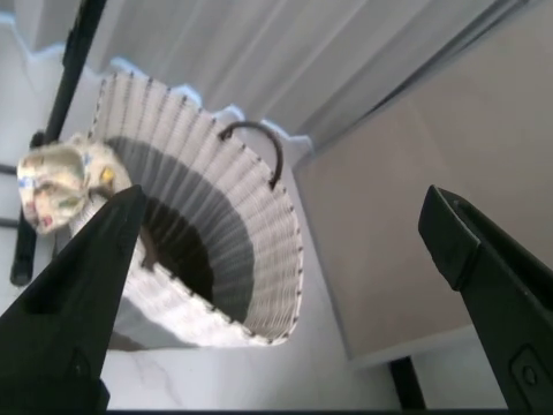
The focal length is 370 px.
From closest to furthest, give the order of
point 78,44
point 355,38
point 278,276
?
point 78,44, point 278,276, point 355,38

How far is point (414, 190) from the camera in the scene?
121.4 cm

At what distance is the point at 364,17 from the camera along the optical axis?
1.244 meters

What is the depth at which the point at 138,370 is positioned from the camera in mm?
831

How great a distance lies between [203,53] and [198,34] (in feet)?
0.258

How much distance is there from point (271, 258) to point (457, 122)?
0.783 m

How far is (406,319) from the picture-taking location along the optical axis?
117.7 cm

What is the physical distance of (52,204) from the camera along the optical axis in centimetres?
48.1

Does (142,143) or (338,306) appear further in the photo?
(338,306)

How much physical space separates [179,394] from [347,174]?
3.053 ft

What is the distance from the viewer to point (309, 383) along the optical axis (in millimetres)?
1141

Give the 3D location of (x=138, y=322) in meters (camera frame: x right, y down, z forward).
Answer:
(-0.235, 0.196, 0.620)

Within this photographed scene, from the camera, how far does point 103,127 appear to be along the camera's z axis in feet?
2.212

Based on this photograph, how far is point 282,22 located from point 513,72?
2.274 feet

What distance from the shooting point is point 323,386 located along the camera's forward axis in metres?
1.174

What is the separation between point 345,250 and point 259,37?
79.1 centimetres

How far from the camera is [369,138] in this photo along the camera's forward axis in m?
1.370

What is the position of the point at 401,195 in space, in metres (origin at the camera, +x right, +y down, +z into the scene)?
(0.407, -0.039, 1.244)

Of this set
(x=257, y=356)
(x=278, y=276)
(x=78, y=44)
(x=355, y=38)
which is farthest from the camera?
(x=355, y=38)

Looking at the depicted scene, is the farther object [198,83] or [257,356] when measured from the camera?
[198,83]

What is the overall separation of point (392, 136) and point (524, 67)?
407 millimetres

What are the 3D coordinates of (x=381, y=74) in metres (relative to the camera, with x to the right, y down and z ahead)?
(0.407, -0.516, 1.468)

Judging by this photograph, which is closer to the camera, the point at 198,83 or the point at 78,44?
the point at 78,44
